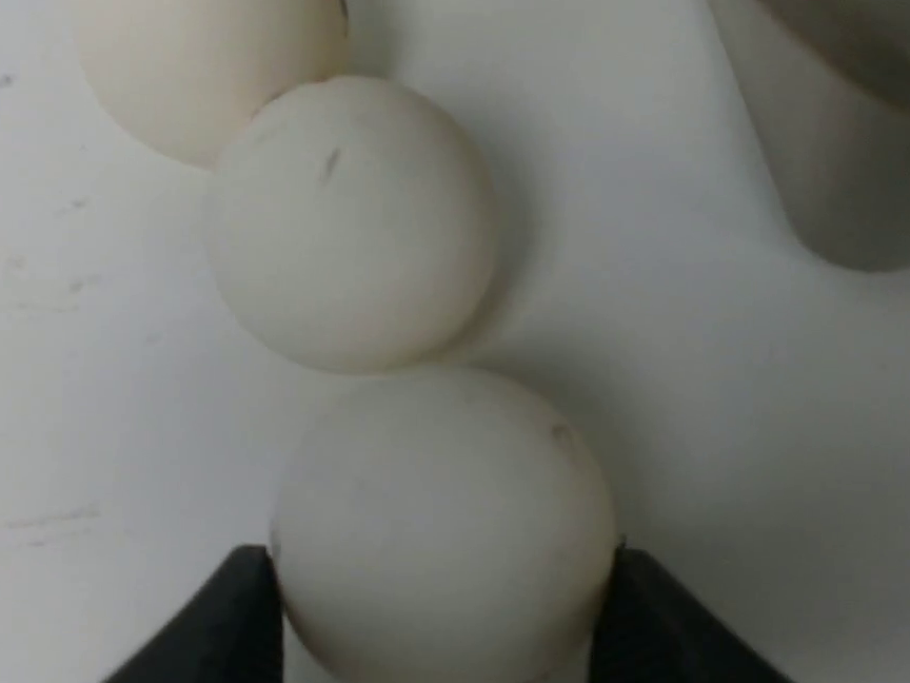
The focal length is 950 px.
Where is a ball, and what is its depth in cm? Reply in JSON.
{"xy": [446, 526], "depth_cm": 9.7}
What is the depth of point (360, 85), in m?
0.116
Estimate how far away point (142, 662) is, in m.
0.089
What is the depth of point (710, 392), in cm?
13.7
